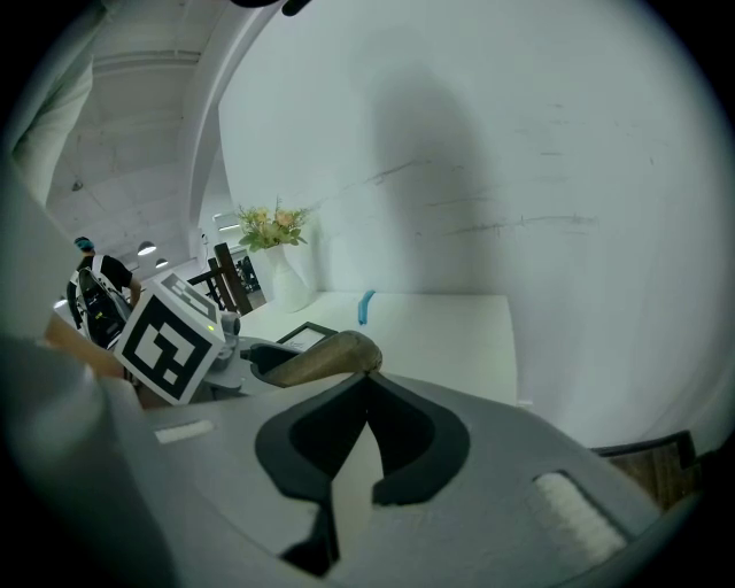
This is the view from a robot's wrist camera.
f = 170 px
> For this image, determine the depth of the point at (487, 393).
The depth is 14.7 centimetres.
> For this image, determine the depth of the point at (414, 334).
The depth is 27.7 centimetres.
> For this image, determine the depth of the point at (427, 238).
The depth is 34.0 centimetres.
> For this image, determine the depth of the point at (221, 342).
The depth is 9.1 centimetres.
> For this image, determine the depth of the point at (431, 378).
The depth is 19.2 centimetres.
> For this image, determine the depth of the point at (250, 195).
The depth is 66.7 centimetres.
